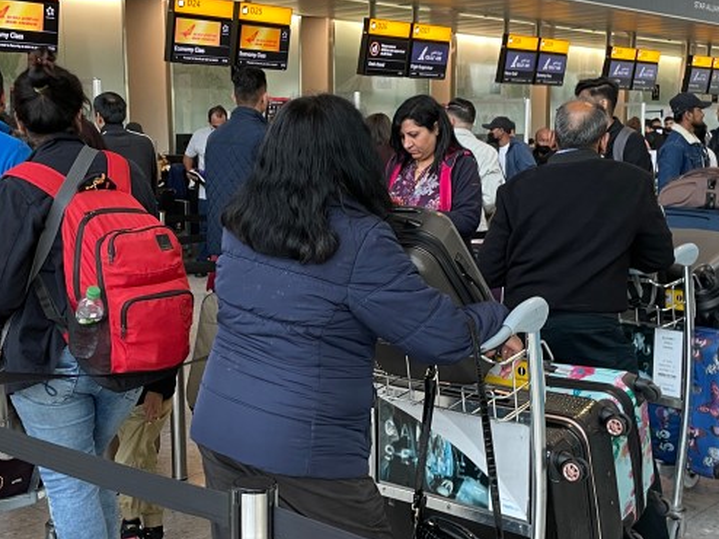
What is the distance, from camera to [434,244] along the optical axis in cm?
239

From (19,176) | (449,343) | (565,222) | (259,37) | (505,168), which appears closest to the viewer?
(449,343)

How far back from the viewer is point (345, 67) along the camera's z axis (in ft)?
52.8

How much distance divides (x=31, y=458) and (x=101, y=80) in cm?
1155

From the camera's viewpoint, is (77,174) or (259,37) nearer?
(77,174)

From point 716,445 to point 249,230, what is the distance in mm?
2586

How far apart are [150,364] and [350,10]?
12.6 meters

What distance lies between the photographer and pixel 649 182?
3.41 metres

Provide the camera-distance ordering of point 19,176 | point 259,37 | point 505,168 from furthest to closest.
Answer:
point 259,37 → point 505,168 → point 19,176

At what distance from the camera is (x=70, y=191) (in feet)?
8.95

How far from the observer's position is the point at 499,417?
2.64 m

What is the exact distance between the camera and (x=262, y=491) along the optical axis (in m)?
1.52

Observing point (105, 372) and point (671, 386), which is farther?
point (671, 386)

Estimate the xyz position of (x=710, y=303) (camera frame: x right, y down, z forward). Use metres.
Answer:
(1.31, 0.13, 3.96)

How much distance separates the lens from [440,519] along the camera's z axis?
2767 millimetres

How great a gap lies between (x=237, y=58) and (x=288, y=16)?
0.88m

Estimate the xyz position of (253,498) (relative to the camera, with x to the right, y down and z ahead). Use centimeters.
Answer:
(-15, 33, 152)

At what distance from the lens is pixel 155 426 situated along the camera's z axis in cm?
369

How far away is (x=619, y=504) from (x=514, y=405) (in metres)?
0.43

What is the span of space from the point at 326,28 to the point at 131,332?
43.3 feet

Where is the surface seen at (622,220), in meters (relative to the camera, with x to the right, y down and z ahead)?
(0.82, -0.15, 3.31)

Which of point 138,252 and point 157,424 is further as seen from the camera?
point 157,424

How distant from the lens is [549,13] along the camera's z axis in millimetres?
14586
